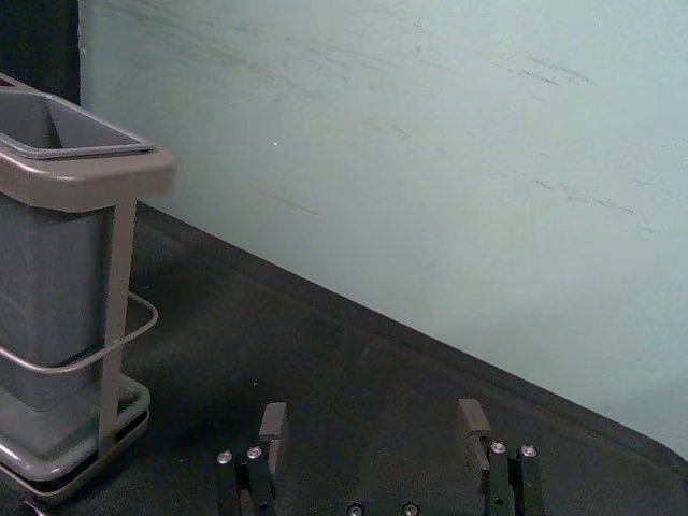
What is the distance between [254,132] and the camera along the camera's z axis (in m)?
0.736

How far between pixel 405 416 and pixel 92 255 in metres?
0.247

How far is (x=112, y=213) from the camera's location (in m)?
0.159

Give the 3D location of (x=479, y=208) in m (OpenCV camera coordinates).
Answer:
(0.215, -0.080, 0.664)

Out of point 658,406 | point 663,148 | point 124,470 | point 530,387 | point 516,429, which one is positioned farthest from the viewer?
point 658,406

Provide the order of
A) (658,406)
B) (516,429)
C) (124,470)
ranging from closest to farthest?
(124,470) → (516,429) → (658,406)

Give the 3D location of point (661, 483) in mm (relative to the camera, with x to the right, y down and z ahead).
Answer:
(260, 183, 343)

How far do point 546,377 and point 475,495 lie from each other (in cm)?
52.1

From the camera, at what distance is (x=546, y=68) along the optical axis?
572 mm

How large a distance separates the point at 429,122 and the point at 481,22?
0.481 ft

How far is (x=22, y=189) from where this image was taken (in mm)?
127

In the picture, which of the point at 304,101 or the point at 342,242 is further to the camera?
the point at 342,242

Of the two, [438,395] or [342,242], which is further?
[342,242]

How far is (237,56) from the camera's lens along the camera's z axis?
697mm

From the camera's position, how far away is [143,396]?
0.798ft

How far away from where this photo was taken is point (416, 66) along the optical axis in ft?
2.037

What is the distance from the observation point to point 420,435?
0.310 meters

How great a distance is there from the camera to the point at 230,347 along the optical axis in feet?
1.090

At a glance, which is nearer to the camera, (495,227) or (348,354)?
(348,354)

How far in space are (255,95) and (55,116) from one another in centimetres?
56.9

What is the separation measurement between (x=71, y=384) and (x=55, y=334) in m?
0.034

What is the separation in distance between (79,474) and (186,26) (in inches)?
28.29

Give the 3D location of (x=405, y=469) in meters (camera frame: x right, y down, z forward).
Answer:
(0.042, 0.141, 0.282)
